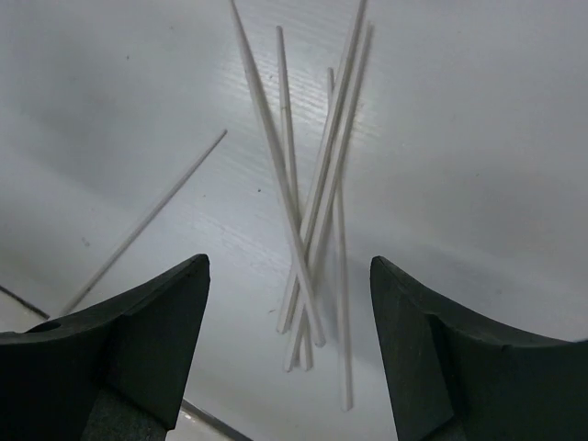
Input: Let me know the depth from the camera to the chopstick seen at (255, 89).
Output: 0.234 meters.
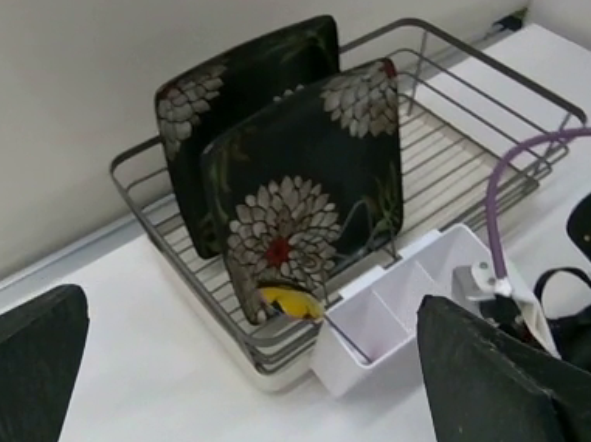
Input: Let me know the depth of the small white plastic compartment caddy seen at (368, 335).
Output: 0.471 meters.
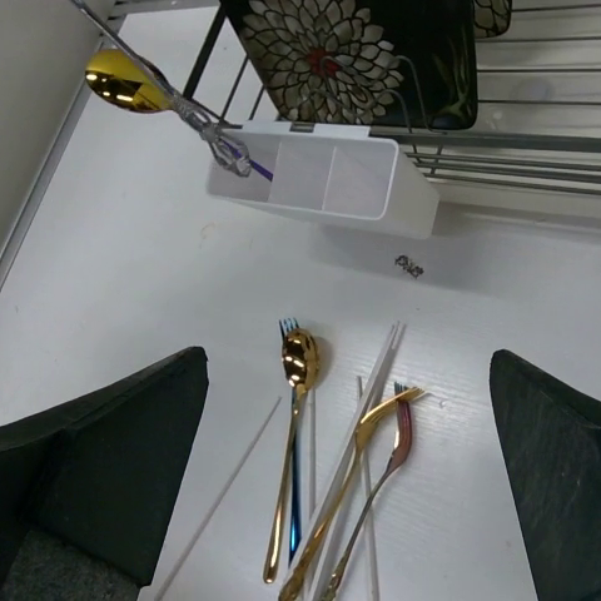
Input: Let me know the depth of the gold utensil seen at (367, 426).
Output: 0.394 meters.
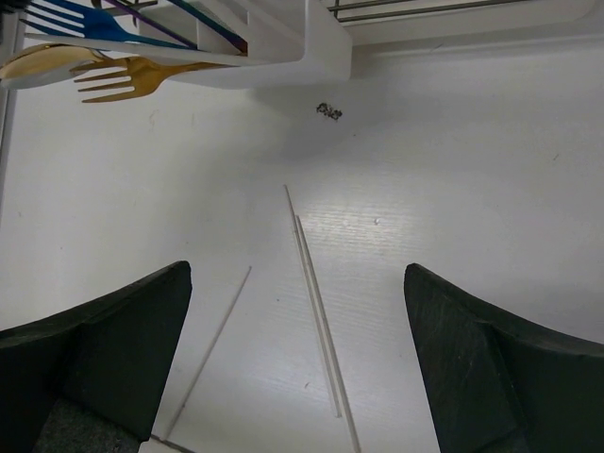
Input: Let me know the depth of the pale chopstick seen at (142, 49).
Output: 0.235 meters.
